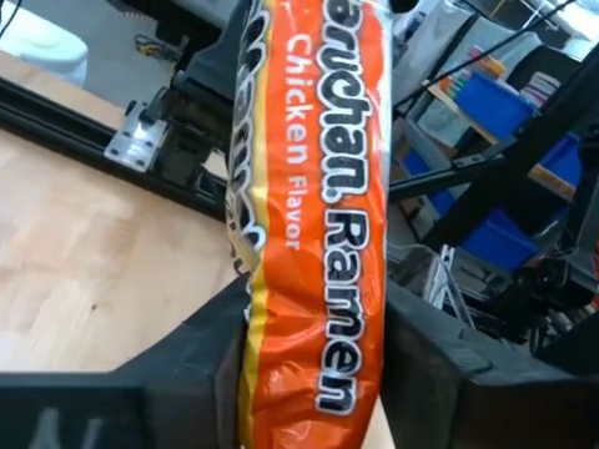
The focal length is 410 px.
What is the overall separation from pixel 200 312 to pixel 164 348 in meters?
0.02

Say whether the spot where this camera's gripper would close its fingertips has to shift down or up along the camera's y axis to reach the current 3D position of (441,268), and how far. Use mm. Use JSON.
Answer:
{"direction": "down", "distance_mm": 38}

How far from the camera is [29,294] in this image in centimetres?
29.1

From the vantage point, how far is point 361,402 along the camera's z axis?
0.08 meters

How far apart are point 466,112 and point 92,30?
2526mm

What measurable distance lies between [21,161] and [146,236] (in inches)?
5.80

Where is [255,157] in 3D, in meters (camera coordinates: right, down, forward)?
(-0.009, -0.014, 0.084)

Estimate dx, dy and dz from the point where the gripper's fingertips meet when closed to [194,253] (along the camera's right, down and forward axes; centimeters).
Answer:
(-11.7, 1.2, 32.1)

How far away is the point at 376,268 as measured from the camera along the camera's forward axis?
0.08 meters

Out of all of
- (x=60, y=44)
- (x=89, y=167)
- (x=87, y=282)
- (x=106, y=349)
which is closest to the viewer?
(x=106, y=349)

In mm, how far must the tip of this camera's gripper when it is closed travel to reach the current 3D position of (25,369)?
243

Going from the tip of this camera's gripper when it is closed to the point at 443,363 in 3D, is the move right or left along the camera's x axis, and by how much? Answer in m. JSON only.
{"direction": "right", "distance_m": 0.020}

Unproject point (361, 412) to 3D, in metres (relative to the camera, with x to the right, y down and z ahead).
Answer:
(0.012, 0.036, 0.079)

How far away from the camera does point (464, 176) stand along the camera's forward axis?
51.0cm

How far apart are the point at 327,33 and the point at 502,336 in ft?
2.41

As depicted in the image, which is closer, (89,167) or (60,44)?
(89,167)

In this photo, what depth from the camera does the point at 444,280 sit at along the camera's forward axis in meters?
0.53

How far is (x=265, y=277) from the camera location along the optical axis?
8.0cm

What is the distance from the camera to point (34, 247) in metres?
0.33

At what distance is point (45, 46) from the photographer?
1058mm

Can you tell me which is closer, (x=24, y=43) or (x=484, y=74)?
(x=24, y=43)

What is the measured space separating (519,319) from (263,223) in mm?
737

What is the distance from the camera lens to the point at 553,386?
4.4 cm

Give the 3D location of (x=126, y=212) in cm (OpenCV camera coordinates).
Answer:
(-18.5, -1.3, 42.0)

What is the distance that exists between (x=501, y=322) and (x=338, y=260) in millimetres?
716

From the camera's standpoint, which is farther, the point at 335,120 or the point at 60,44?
the point at 60,44

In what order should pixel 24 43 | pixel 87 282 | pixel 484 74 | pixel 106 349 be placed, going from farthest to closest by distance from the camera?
1. pixel 484 74
2. pixel 24 43
3. pixel 87 282
4. pixel 106 349
